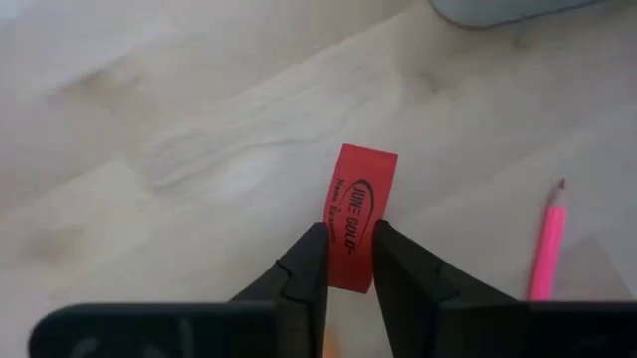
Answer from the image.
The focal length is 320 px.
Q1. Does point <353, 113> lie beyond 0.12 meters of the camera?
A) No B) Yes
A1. B) Yes

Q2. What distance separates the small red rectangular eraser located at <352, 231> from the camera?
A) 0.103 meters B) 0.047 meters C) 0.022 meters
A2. A) 0.103 meters

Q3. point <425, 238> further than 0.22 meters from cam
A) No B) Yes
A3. A) No

